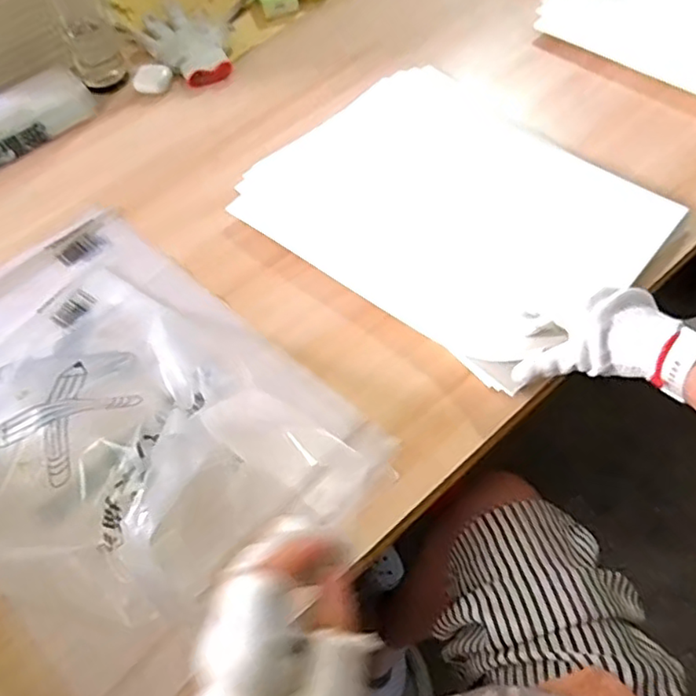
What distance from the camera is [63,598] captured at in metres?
0.471

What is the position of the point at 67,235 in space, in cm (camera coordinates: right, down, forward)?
(-34.3, -13.8, 75.7)

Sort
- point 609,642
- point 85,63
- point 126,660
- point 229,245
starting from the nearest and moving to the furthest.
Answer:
point 126,660, point 609,642, point 229,245, point 85,63

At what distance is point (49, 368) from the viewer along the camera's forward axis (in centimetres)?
62.7

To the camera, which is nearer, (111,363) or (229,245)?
(111,363)

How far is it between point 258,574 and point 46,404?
1.285 ft

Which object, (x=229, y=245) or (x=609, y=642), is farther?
(x=229, y=245)

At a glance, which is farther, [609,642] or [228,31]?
[228,31]

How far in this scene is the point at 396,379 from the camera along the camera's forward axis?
61.3 centimetres

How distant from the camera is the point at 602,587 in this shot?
556 mm

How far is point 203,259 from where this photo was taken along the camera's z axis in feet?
2.357

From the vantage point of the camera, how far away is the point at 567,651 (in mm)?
505

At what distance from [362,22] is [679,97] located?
49.7 centimetres

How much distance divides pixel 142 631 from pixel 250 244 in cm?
42.1

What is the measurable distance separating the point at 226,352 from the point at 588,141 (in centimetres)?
52.8

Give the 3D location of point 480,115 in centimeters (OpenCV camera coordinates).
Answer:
(17.4, -30.5, 81.2)

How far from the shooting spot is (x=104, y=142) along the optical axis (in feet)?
2.931

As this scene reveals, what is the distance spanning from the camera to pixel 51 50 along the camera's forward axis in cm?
86.6

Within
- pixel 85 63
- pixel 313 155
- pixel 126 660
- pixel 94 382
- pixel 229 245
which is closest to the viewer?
pixel 126 660

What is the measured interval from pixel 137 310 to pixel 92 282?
0.234 ft

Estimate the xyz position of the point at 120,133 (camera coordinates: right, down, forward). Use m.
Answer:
(-0.330, -0.312, 0.898)

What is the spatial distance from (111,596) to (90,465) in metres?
0.115

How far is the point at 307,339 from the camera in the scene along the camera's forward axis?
65.6 centimetres
